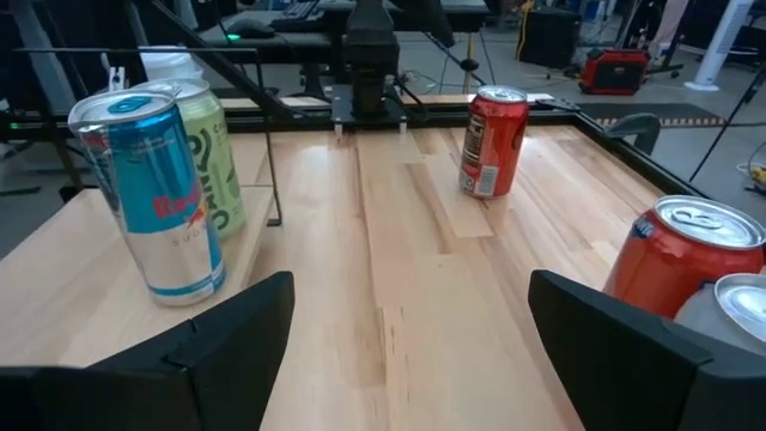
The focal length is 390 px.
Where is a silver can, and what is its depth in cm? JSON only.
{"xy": [724, 310], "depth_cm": 17.0}
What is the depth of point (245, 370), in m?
0.078
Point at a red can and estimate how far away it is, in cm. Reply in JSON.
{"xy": [498, 111], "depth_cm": 41.3}
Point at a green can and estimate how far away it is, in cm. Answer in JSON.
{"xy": [200, 107], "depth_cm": 26.7}
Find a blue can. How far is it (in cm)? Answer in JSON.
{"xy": [126, 123], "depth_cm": 19.7}
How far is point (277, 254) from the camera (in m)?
0.384
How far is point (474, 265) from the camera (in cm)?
37.5
